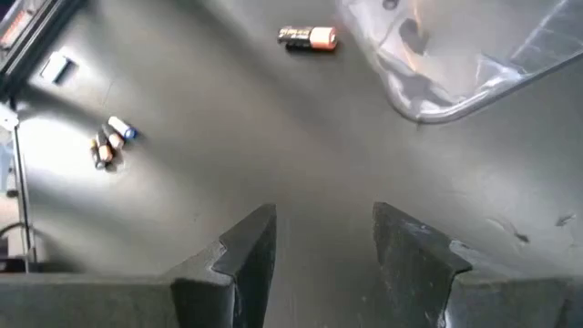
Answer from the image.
Query: what depth is pixel (323, 312) at
Give it in centimeters. No need to be exact. Digits only.
Result: 16
Query: what depth is pixel (567, 117) at
Give it in centimeters. No need to be exact. Digits only.
Result: 14
Query: what depth is pixel (104, 173) at
Give it in centimeters. No need to be exact. Digits only.
Result: 31
Query: what depth is pixel (394, 61) at
Give it in centimeters. No need to be exact. Digits only.
Result: 19
Query: what depth is pixel (224, 242) at
Give it in centimeters. No need to be exact. Digits only.
Result: 7
